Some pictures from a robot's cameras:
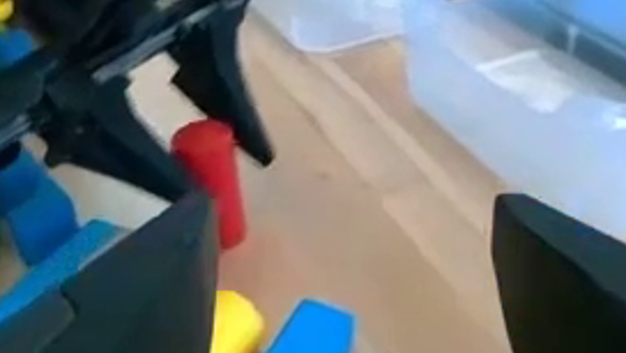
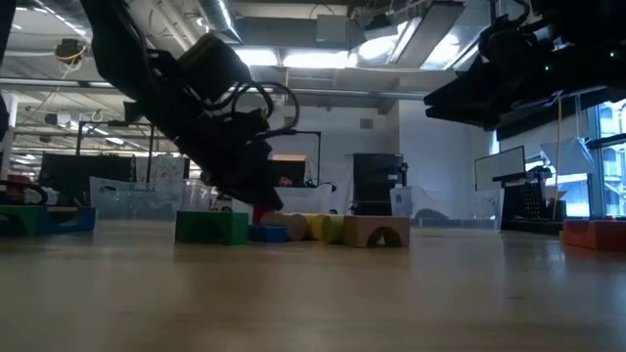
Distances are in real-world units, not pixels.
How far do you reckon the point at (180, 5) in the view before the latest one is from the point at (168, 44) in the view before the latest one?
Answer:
1.0 inches
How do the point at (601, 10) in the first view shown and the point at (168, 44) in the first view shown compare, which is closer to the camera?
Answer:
The point at (168, 44) in the first view shown
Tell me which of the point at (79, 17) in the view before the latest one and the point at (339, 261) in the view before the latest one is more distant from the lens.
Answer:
The point at (339, 261) in the view before the latest one
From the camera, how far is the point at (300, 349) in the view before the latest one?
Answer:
11.9 inches
